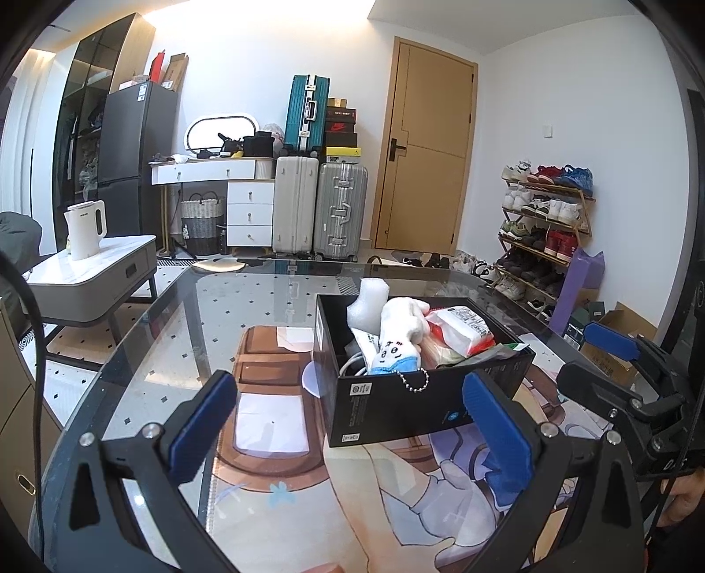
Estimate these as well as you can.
which nearer the spot at (439,168) or the spot at (344,493): The spot at (344,493)
which nearer the spot at (538,205) or the spot at (414,493): The spot at (414,493)
which nearer the spot at (515,199) or the spot at (278,148): The spot at (515,199)
the spot at (405,212) camera depth: 2.44 m
Distance (the spot at (439,168), the spot at (405,212)): 0.57 m
distance between the spot at (515,199) and the spot at (414,493): 1.85 m
